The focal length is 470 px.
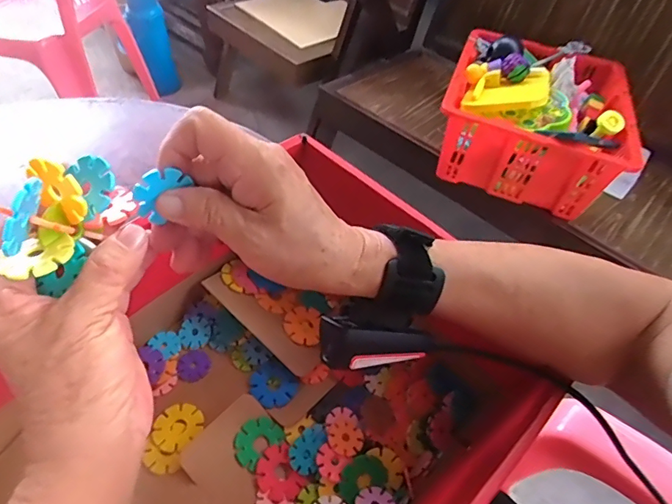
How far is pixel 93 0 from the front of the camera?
4.145 ft

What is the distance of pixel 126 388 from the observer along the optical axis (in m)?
0.20

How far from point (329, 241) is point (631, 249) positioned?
0.85 metres

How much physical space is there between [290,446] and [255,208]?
0.821 ft

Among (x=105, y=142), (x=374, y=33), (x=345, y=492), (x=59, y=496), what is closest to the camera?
(x=59, y=496)

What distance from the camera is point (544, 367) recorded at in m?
0.32

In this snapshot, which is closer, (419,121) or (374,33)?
(419,121)

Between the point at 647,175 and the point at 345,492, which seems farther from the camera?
the point at 647,175

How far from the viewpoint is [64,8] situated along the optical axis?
3.434ft

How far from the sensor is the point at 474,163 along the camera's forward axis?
89.0cm

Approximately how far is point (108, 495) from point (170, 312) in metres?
0.28

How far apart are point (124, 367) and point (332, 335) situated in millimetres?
125

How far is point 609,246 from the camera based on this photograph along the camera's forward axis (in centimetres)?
89.2

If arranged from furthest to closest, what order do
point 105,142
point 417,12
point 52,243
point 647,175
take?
1. point 417,12
2. point 647,175
3. point 105,142
4. point 52,243

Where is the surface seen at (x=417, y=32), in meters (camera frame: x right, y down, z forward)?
(0.239, -0.646, 1.410)

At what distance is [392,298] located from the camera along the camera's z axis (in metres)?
0.27

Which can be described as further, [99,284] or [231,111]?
[231,111]

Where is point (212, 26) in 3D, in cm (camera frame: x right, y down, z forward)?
(-36.7, -66.6, 138.9)

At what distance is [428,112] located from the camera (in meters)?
1.06

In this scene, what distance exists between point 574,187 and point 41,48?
1.19 m

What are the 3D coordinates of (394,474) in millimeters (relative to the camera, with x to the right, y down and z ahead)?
(50, 192, 403)

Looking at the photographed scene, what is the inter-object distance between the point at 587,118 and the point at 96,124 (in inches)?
35.53

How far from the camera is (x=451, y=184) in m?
0.98
